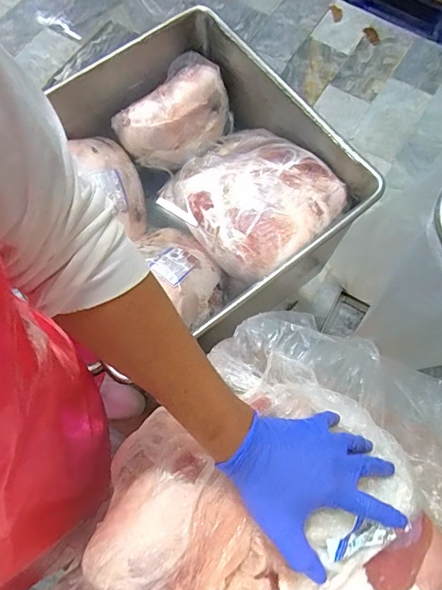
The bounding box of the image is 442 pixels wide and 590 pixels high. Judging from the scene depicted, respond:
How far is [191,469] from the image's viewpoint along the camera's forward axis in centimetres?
42.1

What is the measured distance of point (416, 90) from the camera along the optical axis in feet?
5.638

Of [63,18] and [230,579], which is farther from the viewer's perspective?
[63,18]

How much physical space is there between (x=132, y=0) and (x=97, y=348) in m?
2.124

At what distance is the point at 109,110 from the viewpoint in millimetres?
1053

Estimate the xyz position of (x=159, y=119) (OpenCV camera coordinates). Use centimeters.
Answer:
(-14.8, -42.5, 101.0)

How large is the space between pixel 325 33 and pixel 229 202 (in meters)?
1.331

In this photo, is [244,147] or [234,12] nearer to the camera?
[244,147]

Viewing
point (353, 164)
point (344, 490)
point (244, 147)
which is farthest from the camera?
point (244, 147)

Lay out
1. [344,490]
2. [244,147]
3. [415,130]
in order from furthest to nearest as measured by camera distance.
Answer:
[415,130] → [244,147] → [344,490]

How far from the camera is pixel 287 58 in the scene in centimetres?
181.8

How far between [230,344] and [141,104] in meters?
0.687

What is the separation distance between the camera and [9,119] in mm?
246

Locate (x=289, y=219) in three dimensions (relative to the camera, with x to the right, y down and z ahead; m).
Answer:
(0.147, -0.162, 0.901)

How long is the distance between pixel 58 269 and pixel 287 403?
28.3cm

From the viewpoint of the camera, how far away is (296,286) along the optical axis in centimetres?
138.9

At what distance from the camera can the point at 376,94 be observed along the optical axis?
5.526 ft

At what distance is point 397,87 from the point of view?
67.39 inches

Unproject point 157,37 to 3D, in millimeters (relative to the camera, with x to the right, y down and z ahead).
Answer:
(-154, -631, 1024)

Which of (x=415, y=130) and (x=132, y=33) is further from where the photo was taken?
(x=132, y=33)

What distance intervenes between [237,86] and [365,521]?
969 millimetres

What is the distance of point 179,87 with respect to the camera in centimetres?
99.8

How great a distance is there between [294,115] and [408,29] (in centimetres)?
119.6
